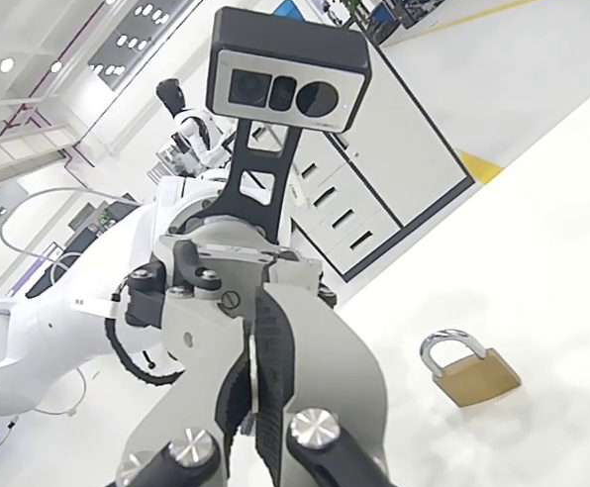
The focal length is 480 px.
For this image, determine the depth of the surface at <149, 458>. 80mm
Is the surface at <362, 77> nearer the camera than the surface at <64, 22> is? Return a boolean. true
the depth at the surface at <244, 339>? 115mm
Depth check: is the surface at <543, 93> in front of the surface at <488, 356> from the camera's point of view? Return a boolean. false
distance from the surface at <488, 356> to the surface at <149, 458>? 275mm
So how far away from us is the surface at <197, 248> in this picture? 217mm
